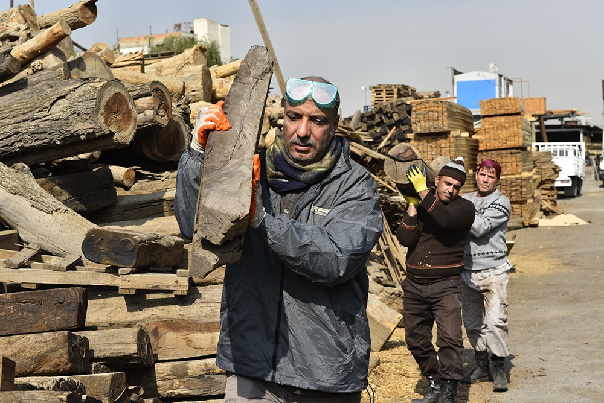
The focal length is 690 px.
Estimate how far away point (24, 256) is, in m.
5.11
